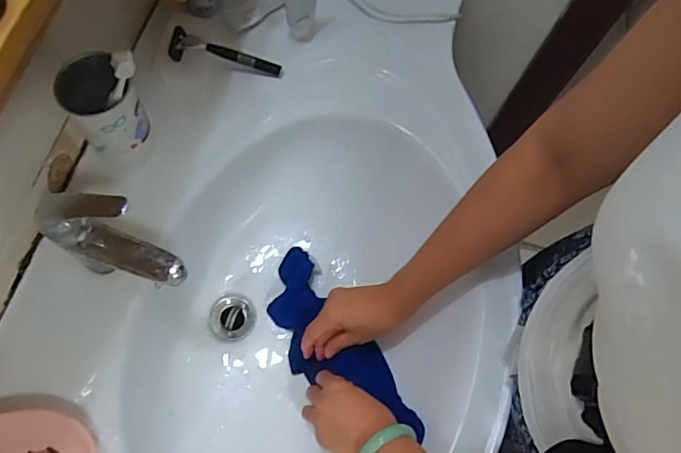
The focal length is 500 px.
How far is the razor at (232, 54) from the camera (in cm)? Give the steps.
Edges: (171, 35), (280, 77)
Physical span parallel to the image plane ~ 14.7 cm
Span in pixels = sqrt((280 - 171)**2 + (77 - 35)**2) = 117 px
Depth = focal length * physical span / span in pixels = 500 * 14.7 / 117 = 62.8 cm
